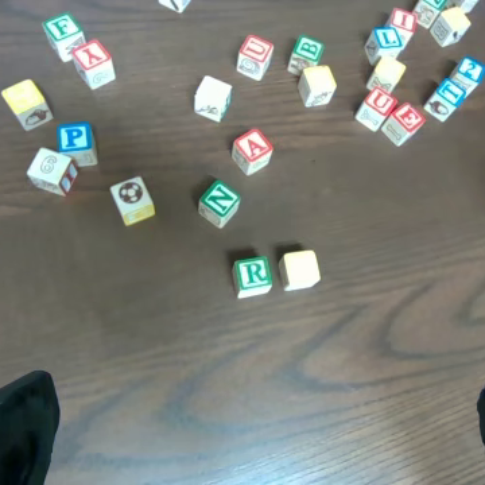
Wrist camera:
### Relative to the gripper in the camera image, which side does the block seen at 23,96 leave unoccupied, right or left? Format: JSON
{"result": "right"}

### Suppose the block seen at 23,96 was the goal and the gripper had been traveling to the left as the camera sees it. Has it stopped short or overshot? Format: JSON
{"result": "stopped short"}

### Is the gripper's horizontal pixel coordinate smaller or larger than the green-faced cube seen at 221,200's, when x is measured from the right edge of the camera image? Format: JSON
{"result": "smaller"}

